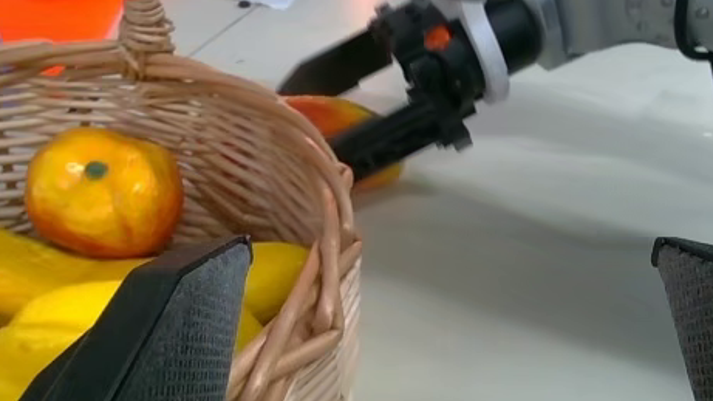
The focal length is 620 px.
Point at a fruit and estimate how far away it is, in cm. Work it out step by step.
Position in the image: (101, 189)
Opposite edges: (89, 254), (119, 134)
Span in pixels = √((119 - 89)² + (254 - 134)²) = 124 px
Physical span ≈ 4.7 cm
Depth = focal length × physical span / span in pixels = 620 × 4.7 / 124 = 23.5 cm
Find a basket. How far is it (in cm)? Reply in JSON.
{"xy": [263, 177], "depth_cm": 23.3}
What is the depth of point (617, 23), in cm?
30.3
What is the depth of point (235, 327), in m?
0.097
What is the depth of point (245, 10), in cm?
54.1
